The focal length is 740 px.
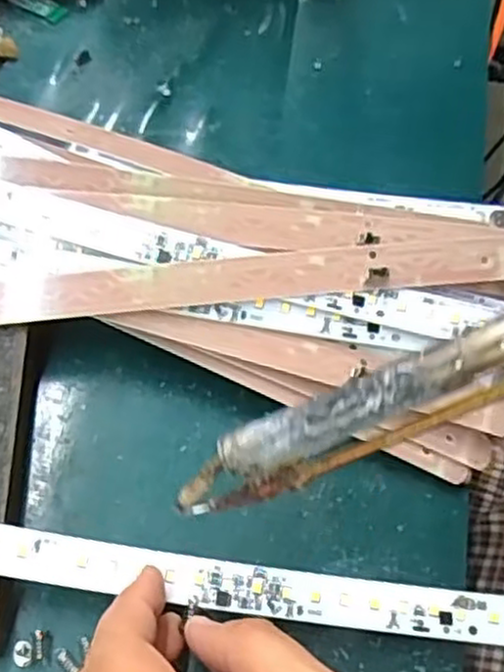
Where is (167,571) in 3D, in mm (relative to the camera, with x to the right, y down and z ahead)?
(-28, 80, 240)

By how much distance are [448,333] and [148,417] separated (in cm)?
11.7

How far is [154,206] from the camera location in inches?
11.95

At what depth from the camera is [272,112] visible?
40.2 centimetres

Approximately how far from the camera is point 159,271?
28.9 centimetres

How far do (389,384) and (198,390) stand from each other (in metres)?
0.12

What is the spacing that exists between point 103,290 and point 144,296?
16mm

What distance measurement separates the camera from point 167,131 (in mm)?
379

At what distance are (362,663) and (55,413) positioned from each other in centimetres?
14.7

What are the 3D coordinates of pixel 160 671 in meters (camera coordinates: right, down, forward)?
(-0.023, 0.086, 0.177)

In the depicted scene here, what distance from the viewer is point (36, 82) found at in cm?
39.4

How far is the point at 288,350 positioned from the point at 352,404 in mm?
102

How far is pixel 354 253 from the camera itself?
300 millimetres

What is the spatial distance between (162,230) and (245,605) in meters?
0.15

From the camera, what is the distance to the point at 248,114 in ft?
1.31

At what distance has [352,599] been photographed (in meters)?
0.25

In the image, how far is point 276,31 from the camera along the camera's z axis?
435 millimetres

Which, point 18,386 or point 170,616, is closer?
point 170,616

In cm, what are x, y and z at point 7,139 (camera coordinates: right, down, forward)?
(-10.3, -8.0, 31.6)
